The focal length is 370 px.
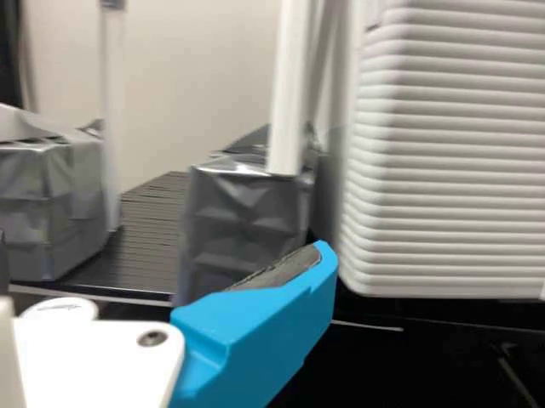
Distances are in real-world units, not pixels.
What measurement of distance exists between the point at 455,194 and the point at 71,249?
30.4cm

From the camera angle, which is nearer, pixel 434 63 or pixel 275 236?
pixel 434 63

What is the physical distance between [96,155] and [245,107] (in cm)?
46.8

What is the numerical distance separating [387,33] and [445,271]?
0.14 m

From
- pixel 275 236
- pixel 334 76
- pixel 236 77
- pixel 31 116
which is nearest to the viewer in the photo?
pixel 275 236

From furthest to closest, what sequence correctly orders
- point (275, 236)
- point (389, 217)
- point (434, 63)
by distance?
point (275, 236), point (389, 217), point (434, 63)

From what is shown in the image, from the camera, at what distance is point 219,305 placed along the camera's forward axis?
0.08m

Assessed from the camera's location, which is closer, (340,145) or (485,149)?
(485,149)

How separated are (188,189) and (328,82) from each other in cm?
14.5

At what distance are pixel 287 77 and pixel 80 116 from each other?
2.554 feet

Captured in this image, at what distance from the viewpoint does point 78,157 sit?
0.33 m

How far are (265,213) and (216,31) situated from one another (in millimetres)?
625

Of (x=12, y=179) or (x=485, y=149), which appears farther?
(x=12, y=179)

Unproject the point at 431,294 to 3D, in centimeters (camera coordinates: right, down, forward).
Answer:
(9.8, 5.5, 23.0)

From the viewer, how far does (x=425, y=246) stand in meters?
0.22

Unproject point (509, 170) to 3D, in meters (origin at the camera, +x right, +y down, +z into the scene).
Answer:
(0.133, -0.019, 0.210)

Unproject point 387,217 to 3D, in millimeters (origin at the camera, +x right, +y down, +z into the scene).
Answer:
(68, 7, 221)

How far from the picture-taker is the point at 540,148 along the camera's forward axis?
0.673 ft

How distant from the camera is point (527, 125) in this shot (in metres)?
0.20

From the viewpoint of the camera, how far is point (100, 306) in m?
0.31

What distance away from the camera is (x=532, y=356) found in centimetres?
28.1

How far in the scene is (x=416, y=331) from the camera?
29.4cm

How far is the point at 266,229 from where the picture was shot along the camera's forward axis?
24.9cm
